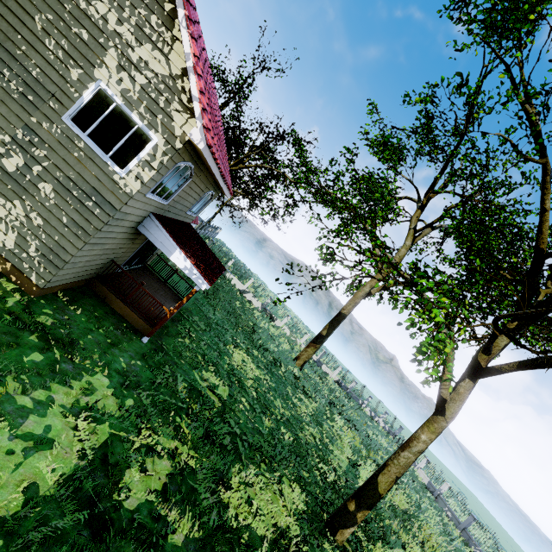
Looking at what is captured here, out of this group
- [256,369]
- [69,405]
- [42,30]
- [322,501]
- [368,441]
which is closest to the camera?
[69,405]

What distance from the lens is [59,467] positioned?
5012 millimetres

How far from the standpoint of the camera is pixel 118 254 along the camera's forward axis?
10219 millimetres

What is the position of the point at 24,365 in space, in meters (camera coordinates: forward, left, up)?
(5.96, 5.43, -1.93)

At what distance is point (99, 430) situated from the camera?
20.2 ft

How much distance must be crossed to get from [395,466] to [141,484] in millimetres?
8810

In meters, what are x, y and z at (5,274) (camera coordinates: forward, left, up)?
(7.43, 7.28, 0.03)

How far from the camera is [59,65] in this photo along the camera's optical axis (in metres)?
6.91

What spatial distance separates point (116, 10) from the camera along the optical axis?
685 centimetres

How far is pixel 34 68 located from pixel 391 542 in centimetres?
2154

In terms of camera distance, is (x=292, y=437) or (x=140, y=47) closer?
(x=140, y=47)

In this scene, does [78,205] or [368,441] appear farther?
[368,441]

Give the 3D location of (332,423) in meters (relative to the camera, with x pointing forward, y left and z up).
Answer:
(20.66, -4.23, -11.01)

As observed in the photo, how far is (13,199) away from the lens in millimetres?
7195

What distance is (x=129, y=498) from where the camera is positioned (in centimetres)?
556

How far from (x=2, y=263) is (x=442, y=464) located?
320 ft

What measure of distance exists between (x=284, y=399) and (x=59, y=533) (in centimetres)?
1356

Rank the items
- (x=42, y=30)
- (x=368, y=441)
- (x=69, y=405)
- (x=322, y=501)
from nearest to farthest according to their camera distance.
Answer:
(x=69, y=405), (x=42, y=30), (x=322, y=501), (x=368, y=441)

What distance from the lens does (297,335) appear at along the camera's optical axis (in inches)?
1625

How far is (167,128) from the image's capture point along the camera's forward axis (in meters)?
7.31

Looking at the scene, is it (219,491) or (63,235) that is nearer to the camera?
(219,491)

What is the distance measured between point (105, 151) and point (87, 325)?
16.7 feet

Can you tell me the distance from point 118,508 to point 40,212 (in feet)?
23.6
